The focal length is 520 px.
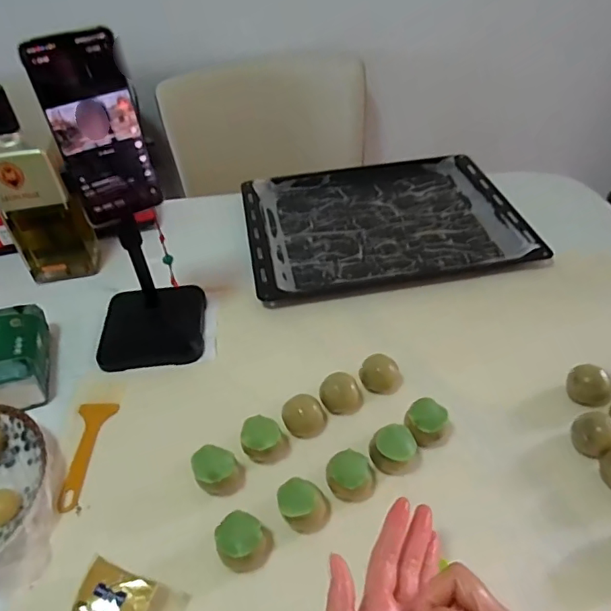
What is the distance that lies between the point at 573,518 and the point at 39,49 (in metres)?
0.594

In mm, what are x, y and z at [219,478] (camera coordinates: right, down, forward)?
(-76, 153, 454)

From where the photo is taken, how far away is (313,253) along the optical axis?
2.395ft

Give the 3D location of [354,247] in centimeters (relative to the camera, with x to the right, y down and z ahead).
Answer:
(7.0, -8.2, 73.4)

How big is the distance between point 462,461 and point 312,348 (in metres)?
0.206

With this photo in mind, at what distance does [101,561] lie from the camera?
0.424 metres

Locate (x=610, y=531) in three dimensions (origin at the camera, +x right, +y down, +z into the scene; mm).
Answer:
(258, 192, 438)

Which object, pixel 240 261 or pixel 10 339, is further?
pixel 240 261

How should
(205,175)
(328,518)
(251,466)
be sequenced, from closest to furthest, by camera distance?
(328,518) < (251,466) < (205,175)

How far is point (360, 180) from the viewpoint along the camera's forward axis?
874 mm

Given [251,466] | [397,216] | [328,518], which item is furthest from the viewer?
[397,216]

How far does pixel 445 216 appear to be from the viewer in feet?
2.562

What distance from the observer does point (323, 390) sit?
53.0cm

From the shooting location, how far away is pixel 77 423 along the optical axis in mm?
537

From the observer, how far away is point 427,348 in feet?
1.945

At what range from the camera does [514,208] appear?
29.83 inches

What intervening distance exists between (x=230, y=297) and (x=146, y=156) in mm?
224

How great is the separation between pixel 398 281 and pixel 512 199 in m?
0.244

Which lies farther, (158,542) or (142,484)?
(142,484)

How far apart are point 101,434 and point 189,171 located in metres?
0.738

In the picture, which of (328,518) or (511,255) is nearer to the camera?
(328,518)

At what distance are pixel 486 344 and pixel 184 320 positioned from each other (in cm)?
36.1

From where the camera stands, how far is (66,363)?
0.598m
